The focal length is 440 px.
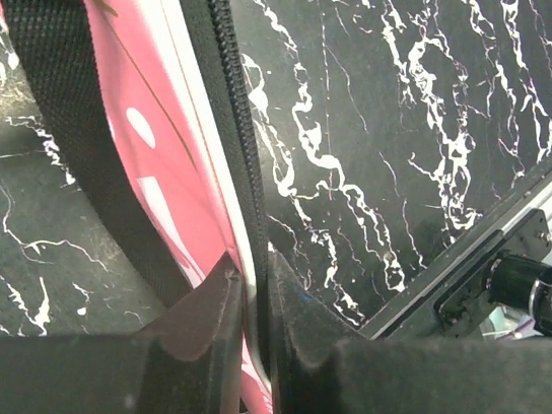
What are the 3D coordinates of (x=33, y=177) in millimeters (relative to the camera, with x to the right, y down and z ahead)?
(-161, -20, 286)

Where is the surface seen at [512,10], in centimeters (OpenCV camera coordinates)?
(25.4, -21.0, 47.6)

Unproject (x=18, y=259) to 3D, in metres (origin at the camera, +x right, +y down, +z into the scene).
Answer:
(-0.174, 0.035, 0.290)

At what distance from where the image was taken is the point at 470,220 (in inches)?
19.87

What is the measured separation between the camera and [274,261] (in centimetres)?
12.9

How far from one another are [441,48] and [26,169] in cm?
38.5

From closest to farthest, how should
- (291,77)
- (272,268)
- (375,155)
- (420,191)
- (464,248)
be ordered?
(272,268) → (291,77) → (375,155) → (420,191) → (464,248)

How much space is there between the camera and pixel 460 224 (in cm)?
49.7

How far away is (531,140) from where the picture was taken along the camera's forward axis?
53.1 cm

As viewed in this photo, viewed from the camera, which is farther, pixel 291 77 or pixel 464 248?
pixel 464 248

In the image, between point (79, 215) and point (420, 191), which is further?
point (420, 191)

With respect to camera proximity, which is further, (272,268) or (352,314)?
(352,314)

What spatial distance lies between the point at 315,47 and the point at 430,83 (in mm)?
138

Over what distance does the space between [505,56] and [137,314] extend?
458 millimetres

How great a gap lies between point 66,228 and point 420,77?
344mm

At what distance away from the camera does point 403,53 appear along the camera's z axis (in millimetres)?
415

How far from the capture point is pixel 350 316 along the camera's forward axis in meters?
0.443

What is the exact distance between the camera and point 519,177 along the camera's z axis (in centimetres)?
53.2

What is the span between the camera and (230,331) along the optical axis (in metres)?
0.092

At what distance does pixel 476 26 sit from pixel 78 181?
1.345 ft

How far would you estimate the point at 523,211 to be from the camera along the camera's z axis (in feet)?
1.801

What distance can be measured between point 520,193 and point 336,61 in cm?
31.1

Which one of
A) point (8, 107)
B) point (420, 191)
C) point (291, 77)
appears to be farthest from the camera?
point (420, 191)
